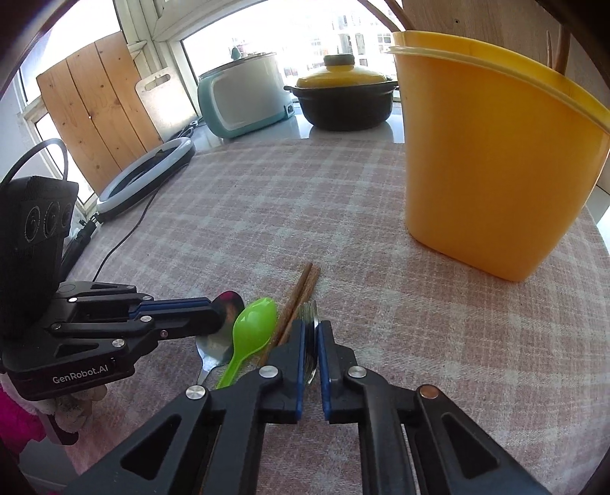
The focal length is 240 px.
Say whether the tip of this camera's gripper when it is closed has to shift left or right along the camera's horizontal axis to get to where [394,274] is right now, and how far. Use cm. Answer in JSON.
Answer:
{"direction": "right", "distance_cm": 5.9}

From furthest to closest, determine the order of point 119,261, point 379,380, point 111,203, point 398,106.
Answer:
point 398,106, point 111,203, point 119,261, point 379,380

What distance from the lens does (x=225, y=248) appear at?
7.92 inches

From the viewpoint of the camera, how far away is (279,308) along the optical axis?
156mm

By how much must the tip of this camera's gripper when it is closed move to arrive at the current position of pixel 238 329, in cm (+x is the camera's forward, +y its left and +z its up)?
(0.9, 4.4, -0.4)

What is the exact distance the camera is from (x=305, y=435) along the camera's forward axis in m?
0.103

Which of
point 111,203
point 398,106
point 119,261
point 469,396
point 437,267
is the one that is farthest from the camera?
point 398,106

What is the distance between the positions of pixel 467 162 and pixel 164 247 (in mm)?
276

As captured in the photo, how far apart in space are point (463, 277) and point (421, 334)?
2.16 inches

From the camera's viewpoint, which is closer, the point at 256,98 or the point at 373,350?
the point at 373,350

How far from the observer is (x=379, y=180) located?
21.8 centimetres

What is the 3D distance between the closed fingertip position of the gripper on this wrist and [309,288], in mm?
36

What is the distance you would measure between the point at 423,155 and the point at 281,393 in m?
0.132

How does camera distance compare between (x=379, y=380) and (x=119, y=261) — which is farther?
(x=119, y=261)

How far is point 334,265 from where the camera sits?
0.548 feet

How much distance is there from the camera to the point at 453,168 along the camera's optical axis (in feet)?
0.318

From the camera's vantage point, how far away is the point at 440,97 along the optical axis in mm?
71

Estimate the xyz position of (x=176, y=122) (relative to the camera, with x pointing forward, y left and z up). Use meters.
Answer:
(0.520, 0.385, 0.421)

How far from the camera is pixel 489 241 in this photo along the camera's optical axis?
0.114 meters

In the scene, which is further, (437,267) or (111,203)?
(111,203)

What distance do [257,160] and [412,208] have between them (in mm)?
231

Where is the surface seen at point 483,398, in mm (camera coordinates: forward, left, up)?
(89, -102, -77)

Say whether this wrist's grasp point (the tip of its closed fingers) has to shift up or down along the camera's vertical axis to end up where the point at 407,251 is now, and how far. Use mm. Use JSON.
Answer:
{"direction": "up", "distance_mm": 47}

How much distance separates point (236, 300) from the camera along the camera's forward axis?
16.0 cm

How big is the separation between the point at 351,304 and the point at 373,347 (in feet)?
0.105

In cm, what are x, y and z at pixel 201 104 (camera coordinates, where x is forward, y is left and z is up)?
(30.1, 17.9, 27.5)

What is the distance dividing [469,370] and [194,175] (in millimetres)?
403
